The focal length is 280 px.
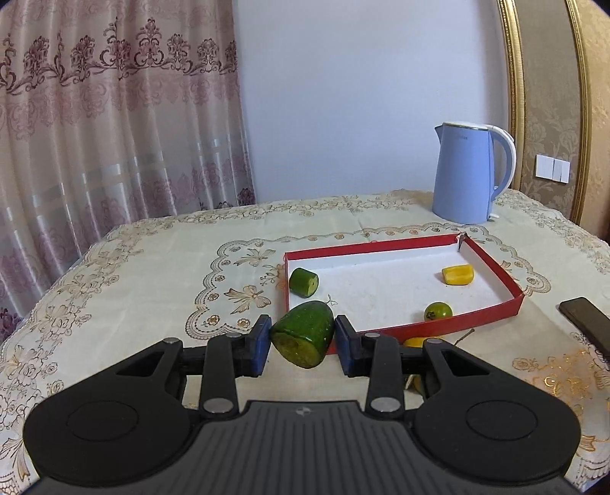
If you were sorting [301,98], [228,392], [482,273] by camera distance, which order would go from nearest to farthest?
[228,392] < [482,273] < [301,98]

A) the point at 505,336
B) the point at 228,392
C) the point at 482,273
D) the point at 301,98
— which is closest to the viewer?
the point at 228,392

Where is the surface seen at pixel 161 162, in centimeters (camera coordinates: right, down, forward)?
(-53.8, -34.7, 94.9)

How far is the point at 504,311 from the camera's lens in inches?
11.68

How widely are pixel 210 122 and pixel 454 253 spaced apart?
1188 mm

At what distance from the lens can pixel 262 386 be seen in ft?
0.872

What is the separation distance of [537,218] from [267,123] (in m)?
1.231

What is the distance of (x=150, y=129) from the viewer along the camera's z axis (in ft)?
2.880

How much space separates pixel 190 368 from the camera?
8.9 cm

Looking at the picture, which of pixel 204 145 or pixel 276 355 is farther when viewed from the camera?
pixel 204 145

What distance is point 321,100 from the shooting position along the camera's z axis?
3.861 ft

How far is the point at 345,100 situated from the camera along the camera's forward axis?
3.743 ft

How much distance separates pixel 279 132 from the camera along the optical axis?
131.7cm

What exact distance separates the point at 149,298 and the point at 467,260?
539 millimetres

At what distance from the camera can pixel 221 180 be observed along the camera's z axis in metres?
1.336

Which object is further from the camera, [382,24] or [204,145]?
[204,145]

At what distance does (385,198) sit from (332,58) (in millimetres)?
786

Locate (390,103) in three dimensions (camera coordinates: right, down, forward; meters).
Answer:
(0.380, -0.649, 1.070)

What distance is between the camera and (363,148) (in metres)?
1.223

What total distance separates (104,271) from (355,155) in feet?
3.675

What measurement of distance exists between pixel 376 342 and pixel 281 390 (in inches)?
7.87

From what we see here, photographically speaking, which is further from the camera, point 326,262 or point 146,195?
point 146,195

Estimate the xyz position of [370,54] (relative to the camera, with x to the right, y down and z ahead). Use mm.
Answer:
(289, -857, 988)
